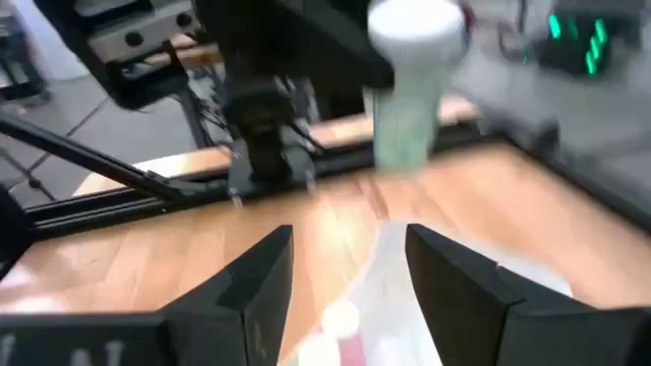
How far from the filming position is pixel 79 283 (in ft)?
1.249

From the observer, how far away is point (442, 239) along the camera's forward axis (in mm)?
95

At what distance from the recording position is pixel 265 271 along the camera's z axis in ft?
0.231

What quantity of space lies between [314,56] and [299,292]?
264 millimetres

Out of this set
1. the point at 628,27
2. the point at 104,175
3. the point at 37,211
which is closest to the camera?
the point at 104,175

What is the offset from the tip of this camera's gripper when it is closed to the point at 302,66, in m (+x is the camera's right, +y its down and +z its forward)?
(-0.020, -0.065, 0.022)

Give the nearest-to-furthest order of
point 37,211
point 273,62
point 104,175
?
1. point 273,62
2. point 104,175
3. point 37,211

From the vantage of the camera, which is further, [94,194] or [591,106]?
[591,106]

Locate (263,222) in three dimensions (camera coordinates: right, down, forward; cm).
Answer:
(-8.0, 5.0, 43.2)

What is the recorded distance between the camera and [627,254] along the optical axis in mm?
322

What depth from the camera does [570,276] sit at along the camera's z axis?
31.0 centimetres

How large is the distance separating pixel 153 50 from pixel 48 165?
307.6cm

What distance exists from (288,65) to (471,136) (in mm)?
450

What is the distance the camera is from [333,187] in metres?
0.477

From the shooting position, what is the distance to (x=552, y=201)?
1.300ft

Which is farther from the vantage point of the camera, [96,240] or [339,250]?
[96,240]

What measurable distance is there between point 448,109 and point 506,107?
229.8 centimetres

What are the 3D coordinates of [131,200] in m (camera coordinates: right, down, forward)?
(-0.288, 0.025, 0.487)

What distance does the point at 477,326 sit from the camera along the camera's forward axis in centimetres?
7.0

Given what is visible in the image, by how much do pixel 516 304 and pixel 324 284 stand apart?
29.1cm

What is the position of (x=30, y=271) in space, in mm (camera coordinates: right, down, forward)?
(-369, 110, 409)

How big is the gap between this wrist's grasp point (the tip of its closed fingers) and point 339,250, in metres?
0.271

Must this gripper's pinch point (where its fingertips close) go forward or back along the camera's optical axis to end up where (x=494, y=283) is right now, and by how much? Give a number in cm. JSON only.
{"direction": "back", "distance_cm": 4.1}

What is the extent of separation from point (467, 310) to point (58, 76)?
5455mm

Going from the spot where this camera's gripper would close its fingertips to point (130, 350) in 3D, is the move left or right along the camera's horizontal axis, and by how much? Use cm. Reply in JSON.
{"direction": "left", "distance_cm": 3.1}

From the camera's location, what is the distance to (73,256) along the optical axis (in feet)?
1.384

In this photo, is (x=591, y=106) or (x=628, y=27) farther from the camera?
(x=628, y=27)
